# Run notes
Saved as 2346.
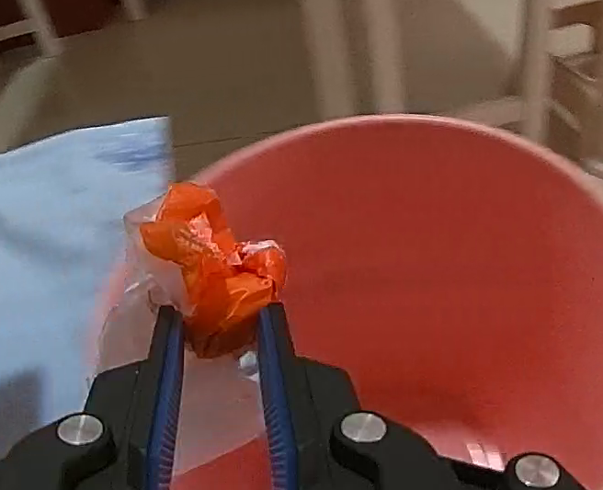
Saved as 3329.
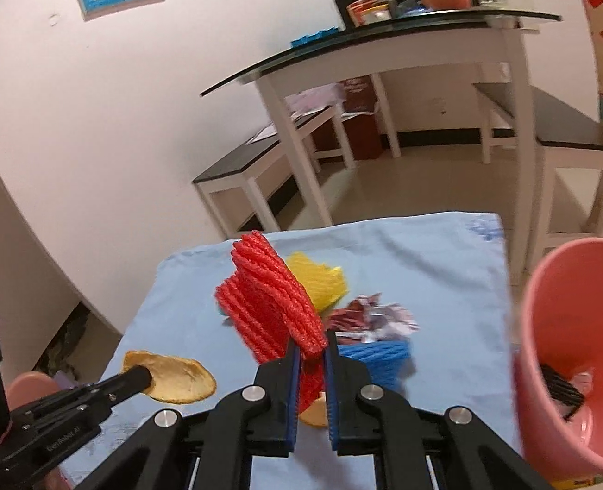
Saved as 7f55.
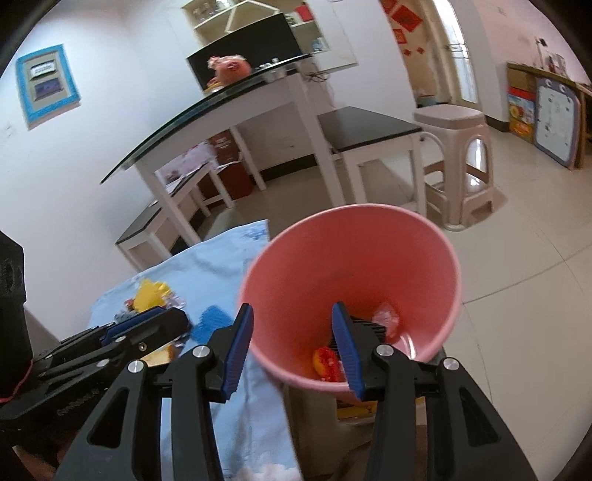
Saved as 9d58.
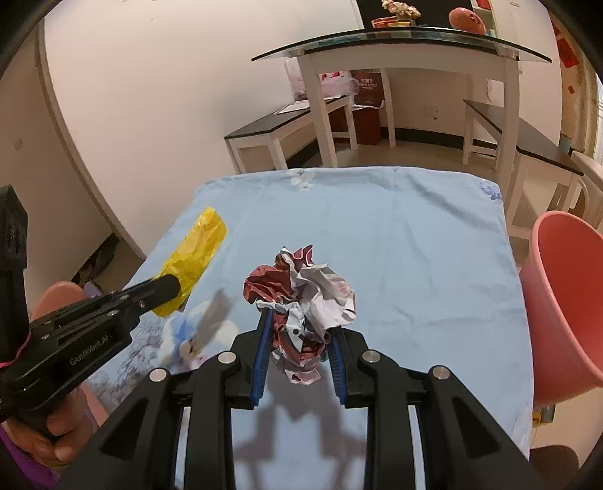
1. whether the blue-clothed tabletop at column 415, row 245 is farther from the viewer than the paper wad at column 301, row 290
Yes.
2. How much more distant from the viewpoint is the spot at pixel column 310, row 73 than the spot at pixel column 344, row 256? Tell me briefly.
30.5 centimetres more distance.
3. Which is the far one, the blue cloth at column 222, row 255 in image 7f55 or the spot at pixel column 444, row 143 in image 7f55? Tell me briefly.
The farther one is the spot at pixel column 444, row 143 in image 7f55.
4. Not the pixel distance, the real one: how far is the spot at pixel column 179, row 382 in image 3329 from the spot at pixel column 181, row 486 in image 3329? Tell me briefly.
Best guess: 14.5 centimetres.
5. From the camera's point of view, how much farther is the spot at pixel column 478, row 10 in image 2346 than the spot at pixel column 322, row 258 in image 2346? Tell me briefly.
About 102.8 centimetres further away.
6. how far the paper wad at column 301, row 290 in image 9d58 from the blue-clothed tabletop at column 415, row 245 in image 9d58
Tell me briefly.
About 15.9 centimetres.
